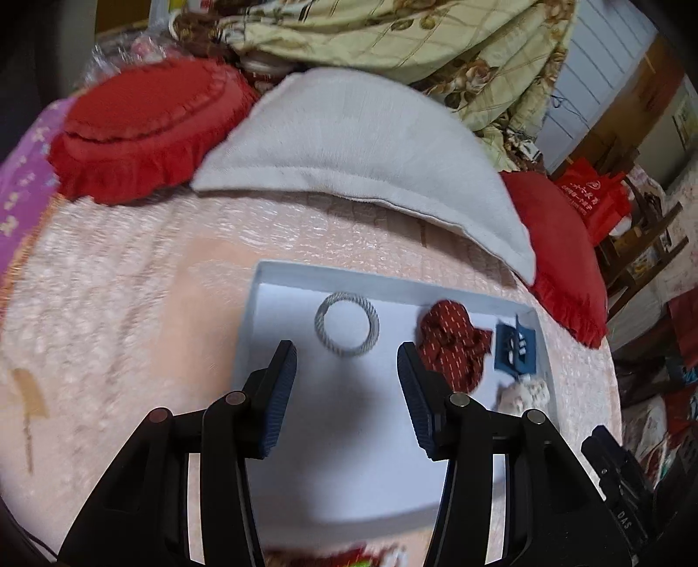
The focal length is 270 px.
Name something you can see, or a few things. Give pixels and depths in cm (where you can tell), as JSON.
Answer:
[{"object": "shallow white tray", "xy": [258, 314], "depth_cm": 21.1}, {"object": "red dotted scrunchie", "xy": [454, 345], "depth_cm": 21.6}, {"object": "grey braided hair tie", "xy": [347, 324]}]

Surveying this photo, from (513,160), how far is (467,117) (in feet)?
0.711

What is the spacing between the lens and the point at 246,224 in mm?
247

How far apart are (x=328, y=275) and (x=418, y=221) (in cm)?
17.6

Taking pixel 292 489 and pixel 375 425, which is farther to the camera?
pixel 375 425

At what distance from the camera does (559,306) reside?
1.147ft

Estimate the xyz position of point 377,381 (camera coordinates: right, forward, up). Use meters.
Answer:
(0.026, 0.214, -0.080)

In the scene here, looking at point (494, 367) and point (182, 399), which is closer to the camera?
point (182, 399)

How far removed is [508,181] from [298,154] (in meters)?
0.451

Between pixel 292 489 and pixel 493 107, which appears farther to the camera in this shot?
pixel 493 107

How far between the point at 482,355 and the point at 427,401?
7.41 inches

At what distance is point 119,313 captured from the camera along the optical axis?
0.166 metres

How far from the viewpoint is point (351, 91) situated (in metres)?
0.259

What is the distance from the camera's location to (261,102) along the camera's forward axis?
0.279m

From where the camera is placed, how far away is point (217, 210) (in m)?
0.245

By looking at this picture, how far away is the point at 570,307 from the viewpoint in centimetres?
34.9

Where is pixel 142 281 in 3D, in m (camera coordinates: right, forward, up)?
(-0.177, 0.187, 0.004)

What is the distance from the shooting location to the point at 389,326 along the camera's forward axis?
24.4 centimetres
